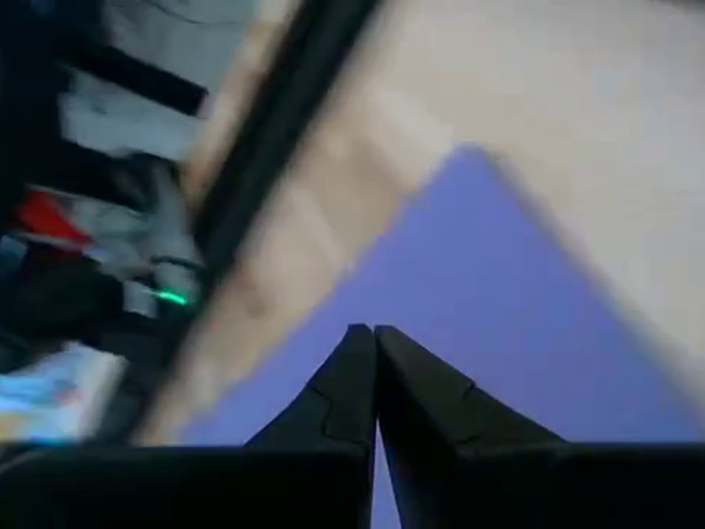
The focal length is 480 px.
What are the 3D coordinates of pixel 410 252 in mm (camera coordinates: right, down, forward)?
(31, -7, 260)

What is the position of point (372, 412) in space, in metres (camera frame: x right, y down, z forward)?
(0.003, 0.021, 0.067)

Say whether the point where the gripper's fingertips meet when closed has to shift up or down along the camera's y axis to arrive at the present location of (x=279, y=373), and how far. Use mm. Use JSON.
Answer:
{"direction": "down", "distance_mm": 56}

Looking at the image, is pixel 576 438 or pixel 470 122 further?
pixel 470 122

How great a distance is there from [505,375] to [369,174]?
0.15 m

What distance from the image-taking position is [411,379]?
0.08 meters

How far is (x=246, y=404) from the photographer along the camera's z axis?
346mm

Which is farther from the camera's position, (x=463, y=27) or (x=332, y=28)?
(x=332, y=28)

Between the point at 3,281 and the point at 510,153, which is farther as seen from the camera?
the point at 3,281

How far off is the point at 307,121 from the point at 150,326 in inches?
8.70

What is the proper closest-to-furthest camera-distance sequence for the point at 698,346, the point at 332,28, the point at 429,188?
the point at 698,346 < the point at 429,188 < the point at 332,28

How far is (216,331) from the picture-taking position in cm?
39.9

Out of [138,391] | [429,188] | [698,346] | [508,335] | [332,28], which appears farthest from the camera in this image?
[138,391]

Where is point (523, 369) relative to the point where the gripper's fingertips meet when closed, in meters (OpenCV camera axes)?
(0.065, 0.025, 0.091)

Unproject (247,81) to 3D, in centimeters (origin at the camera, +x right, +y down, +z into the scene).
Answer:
(-9.8, -17.0, 44.0)

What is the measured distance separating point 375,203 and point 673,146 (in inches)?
5.96

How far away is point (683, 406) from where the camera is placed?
0.520 ft

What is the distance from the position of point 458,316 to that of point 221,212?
0.24 meters

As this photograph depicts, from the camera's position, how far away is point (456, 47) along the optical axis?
0.26 metres

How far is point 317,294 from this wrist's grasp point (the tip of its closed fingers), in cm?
20.4

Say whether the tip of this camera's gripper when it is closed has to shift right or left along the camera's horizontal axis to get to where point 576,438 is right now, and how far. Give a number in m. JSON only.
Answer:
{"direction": "right", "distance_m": 0.077}

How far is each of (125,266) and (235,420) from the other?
16.7 centimetres

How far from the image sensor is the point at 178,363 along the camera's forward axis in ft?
1.44

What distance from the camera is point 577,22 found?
21.1 cm

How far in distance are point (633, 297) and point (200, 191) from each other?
356 millimetres

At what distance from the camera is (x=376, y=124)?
0.981 feet

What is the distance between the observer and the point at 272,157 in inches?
14.34
